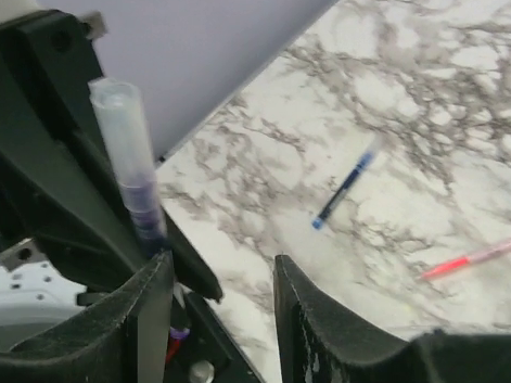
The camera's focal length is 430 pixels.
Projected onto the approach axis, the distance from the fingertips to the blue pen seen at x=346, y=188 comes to 27 centimeters.
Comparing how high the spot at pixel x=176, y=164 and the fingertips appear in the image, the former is higher.
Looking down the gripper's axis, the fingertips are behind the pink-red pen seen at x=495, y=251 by 15 centimeters.
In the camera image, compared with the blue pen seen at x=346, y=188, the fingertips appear lower.
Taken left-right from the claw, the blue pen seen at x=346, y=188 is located 13 centimeters right.
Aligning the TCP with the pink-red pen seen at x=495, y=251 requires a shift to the right.
